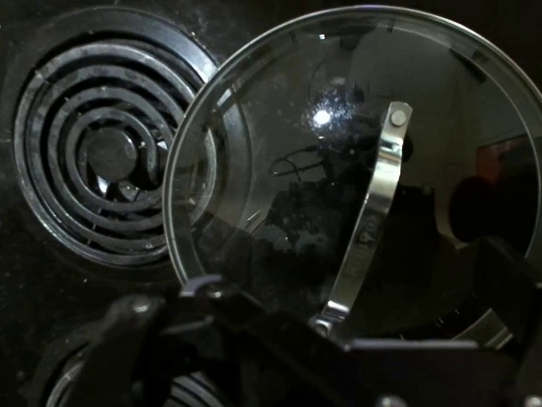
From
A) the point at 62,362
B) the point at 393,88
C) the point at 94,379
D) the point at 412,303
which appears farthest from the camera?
the point at 62,362

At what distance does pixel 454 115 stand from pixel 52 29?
257 mm

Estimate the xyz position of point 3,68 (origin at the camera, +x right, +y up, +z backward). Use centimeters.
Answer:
(-18.3, 9.2, -29.0)

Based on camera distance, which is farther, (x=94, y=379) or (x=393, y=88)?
(x=393, y=88)

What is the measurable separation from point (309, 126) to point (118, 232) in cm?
15.6

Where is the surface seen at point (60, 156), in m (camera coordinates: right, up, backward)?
(-0.143, 0.032, -0.287)

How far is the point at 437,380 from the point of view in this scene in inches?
3.21

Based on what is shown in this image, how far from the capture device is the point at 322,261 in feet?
0.894

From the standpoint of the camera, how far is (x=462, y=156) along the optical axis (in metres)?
0.235

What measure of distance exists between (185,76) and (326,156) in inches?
4.07

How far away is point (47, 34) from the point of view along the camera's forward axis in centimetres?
27.6

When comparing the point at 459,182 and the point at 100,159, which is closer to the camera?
the point at 459,182

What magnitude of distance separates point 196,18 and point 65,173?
0.137m

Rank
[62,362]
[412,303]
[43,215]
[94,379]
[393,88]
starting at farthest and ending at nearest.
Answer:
[62,362] → [43,215] → [412,303] → [393,88] → [94,379]

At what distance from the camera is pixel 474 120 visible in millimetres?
225

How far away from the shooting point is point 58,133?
28.1 cm

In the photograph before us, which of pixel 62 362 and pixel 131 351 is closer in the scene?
pixel 131 351

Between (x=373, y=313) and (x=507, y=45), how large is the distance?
180 mm

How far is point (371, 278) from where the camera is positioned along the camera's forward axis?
0.882ft

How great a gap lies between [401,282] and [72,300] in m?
0.243

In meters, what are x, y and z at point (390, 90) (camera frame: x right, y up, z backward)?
(0.067, 0.063, -0.228)

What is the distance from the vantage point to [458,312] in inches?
10.19

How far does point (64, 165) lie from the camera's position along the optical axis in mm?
289
